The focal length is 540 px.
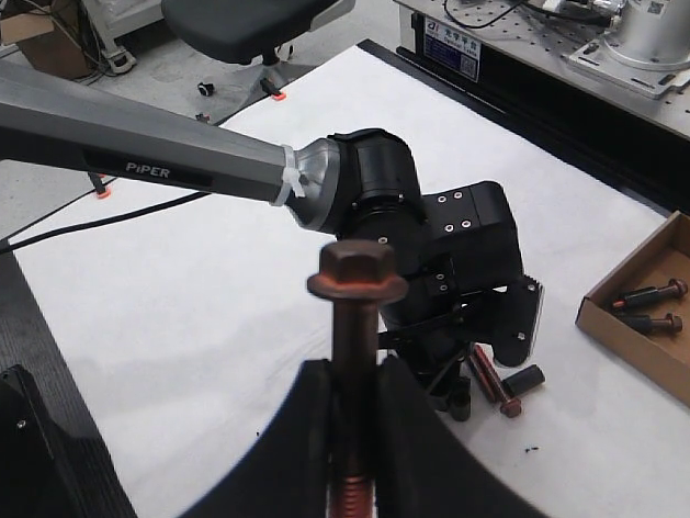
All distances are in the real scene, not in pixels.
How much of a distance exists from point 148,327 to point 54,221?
0.238 m

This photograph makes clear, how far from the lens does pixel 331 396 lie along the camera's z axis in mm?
99

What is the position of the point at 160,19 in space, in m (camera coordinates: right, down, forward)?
(-0.716, -0.932, 2.072)

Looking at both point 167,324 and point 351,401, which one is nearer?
point 351,401

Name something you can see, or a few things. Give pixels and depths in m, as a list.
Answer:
- copper flanged bolt [357, 283]: 0.099 m

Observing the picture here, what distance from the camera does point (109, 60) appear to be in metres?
2.054

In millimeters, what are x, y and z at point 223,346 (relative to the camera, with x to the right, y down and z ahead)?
(-128, 91, 572)

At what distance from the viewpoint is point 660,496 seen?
1.443ft

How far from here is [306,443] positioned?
0.083 metres

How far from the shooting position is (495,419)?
0.492 metres

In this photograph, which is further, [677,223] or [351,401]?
[677,223]

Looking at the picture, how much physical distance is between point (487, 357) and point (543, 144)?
307mm

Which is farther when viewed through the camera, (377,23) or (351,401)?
(377,23)

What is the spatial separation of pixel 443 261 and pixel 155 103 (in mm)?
1872

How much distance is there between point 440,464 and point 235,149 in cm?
25.4

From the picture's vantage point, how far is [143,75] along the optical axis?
2.075 m

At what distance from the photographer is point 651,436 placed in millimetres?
467

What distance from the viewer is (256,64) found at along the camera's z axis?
2.022 m
